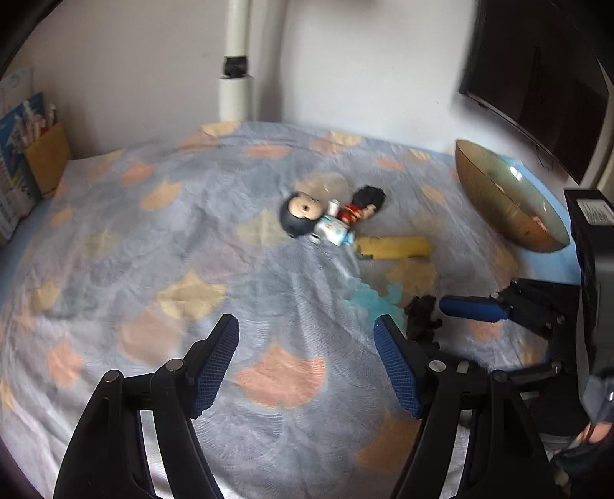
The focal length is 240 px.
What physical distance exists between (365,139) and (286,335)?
0.337 m

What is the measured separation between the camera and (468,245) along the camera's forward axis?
23.8 centimetres

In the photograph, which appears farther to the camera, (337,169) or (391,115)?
(391,115)

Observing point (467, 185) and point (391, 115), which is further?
point (391, 115)

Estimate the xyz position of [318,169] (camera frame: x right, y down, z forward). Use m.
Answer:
(0.019, -0.114, 0.291)

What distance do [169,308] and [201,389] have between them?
4.33 inches

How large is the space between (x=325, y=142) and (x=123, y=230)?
11.62 inches

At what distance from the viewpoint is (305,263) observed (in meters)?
0.195

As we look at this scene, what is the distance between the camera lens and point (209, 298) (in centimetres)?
16.5

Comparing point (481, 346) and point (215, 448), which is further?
point (481, 346)

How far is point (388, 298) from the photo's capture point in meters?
0.181

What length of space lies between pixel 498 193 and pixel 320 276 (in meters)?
0.242

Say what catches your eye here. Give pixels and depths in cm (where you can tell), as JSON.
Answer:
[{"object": "black screen", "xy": [537, 76]}, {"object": "gold bowl", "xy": [506, 200]}, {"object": "white lamp post", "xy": [236, 91], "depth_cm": 23.5}]

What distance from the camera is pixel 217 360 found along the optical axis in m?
0.083

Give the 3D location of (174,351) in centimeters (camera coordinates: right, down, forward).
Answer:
(-8.9, 6.5, 13.4)

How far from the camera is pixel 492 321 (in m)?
0.126

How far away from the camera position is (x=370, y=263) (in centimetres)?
20.3

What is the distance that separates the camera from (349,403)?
12.7 cm
